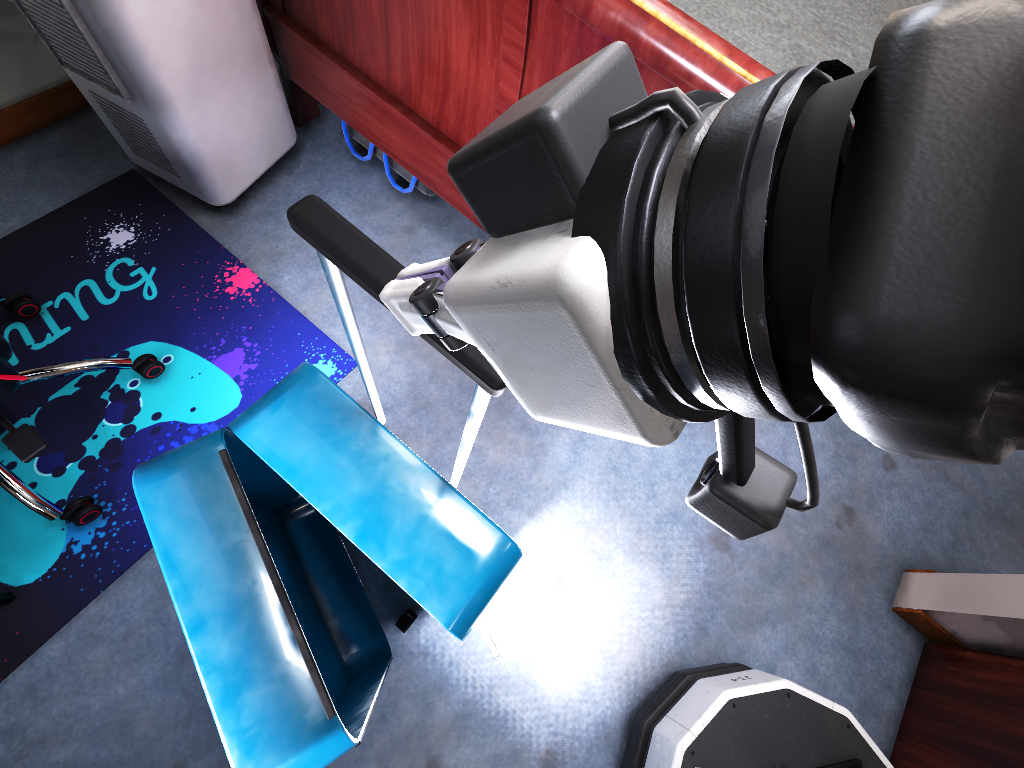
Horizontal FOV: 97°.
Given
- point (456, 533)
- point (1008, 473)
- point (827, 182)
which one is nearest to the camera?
point (827, 182)

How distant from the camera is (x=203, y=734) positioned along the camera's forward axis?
0.965 metres

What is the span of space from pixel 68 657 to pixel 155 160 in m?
1.281

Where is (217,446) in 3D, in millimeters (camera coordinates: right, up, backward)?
(-365, -78, -561)

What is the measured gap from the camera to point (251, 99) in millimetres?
1284

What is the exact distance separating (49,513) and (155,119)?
95.4 cm

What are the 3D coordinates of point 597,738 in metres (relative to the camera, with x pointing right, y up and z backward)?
(0.205, -0.850, -1.085)

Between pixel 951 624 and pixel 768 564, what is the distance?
463mm

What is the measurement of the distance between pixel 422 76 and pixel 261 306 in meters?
0.772

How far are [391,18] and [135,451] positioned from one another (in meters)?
1.221

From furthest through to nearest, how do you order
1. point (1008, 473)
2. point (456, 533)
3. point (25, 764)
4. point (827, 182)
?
point (1008, 473), point (25, 764), point (456, 533), point (827, 182)

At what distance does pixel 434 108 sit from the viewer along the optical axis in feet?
3.800

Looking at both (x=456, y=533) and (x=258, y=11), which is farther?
(x=258, y=11)

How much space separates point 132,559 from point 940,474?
2.384 m

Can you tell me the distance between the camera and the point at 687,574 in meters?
1.264

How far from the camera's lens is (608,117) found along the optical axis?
88 millimetres

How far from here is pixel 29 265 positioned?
1262 mm

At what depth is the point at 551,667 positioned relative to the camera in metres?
1.123

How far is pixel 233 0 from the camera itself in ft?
3.608

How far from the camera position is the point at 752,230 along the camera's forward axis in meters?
0.064

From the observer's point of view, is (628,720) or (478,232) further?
(478,232)

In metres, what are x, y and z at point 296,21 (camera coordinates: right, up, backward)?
(-0.596, 1.003, -1.252)

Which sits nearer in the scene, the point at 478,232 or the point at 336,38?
the point at 336,38
